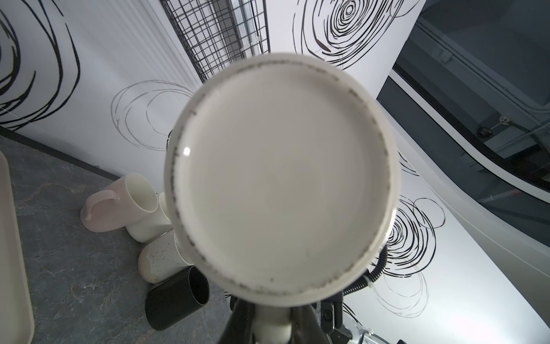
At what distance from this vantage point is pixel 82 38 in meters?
0.290

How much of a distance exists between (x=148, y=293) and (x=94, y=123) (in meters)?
0.344

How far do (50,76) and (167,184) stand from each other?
423 mm

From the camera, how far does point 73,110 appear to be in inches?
13.88

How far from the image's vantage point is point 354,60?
589 mm

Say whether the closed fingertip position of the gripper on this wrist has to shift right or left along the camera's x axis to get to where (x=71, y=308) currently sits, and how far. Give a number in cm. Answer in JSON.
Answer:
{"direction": "left", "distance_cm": 28.3}

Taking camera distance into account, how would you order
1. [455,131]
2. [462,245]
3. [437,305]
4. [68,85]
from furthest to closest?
1. [455,131]
2. [462,245]
3. [437,305]
4. [68,85]

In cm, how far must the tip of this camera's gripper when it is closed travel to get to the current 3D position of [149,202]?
39.5

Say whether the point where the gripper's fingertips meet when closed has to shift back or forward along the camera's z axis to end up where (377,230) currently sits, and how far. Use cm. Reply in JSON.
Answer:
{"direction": "back", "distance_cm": 3.4}

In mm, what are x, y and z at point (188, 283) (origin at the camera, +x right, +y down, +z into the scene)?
(-170, 202, 382)

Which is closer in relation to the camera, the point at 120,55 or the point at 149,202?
the point at 120,55

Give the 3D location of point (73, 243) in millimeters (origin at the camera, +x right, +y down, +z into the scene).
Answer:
(-324, 104, 311)

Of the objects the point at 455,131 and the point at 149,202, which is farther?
the point at 455,131

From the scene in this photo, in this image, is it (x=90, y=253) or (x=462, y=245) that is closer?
(x=90, y=253)

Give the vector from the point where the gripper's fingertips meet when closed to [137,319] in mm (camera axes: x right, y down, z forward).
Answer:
(-250, 197, 258)

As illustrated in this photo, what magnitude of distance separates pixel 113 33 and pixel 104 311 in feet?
1.360

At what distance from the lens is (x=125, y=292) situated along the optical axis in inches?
13.99

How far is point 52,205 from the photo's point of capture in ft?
1.013

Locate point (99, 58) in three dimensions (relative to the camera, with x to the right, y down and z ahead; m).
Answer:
(-0.288, -0.181, 0.318)

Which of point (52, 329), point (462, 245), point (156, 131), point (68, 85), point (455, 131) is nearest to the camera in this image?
point (52, 329)

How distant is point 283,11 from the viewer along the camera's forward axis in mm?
384

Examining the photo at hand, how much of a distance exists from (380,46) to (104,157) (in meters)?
0.812

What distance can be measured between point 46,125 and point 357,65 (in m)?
0.771

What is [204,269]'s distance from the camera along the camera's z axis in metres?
0.060

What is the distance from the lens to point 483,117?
186.9 cm

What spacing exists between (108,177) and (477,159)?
2383 millimetres

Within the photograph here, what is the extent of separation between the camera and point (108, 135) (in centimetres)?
42.0
